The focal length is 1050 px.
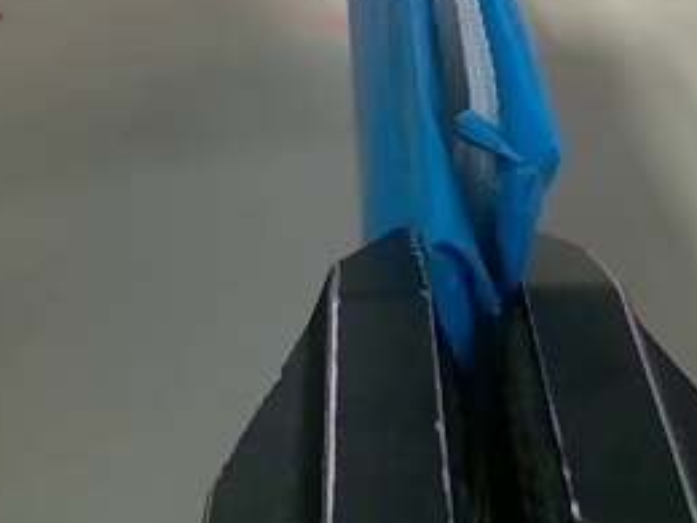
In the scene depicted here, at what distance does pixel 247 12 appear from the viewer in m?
0.245

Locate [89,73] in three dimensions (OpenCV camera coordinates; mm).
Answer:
(-57, -41, 227)

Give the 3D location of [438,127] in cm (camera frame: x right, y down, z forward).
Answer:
(0.8, -1.2, 9.2)

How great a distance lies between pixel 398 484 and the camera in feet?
0.209

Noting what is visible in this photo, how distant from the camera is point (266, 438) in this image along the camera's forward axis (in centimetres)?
6.8

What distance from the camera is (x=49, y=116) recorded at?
0.215 metres

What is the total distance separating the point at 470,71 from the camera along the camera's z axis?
93mm

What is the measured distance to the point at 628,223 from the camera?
190 mm

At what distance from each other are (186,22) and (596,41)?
95mm

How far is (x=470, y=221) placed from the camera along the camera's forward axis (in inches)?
3.33

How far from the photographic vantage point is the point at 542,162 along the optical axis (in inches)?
3.19

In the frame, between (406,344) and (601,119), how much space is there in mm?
152

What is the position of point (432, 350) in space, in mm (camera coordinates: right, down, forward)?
(6, 6, 72)

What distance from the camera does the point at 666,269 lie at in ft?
0.595
